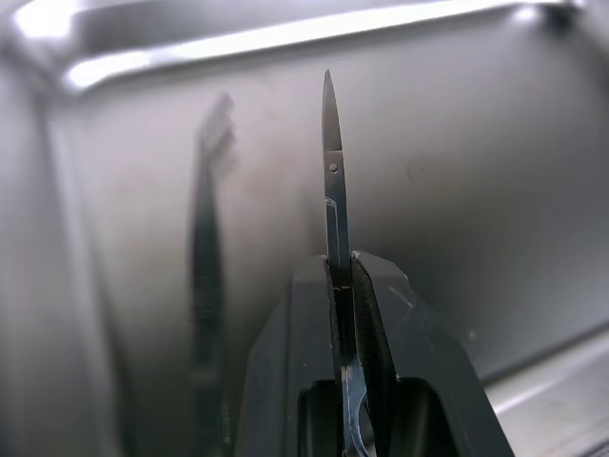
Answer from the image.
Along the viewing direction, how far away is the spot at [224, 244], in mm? about 138 mm
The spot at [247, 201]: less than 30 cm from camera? yep
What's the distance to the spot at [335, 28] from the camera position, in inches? about 7.4 in
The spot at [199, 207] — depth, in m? about 0.145 m
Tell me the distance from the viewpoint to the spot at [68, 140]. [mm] about 149 mm
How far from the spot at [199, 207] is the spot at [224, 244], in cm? about 2.0 cm
